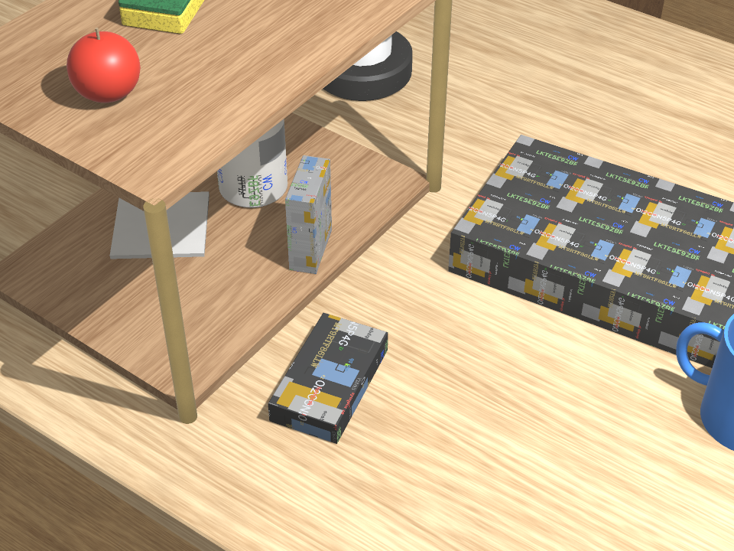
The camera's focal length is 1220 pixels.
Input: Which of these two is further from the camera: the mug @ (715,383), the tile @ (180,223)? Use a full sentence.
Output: Ranking the mug @ (715,383) and the tile @ (180,223) by depth, the farther comes out as the tile.
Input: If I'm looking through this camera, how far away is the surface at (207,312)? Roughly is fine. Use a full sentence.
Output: The depth of the surface at (207,312) is 118 centimeters.
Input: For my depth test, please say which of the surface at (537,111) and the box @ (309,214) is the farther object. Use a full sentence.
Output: Looking at the surface at (537,111) and the box @ (309,214), the one further back is the surface at (537,111).
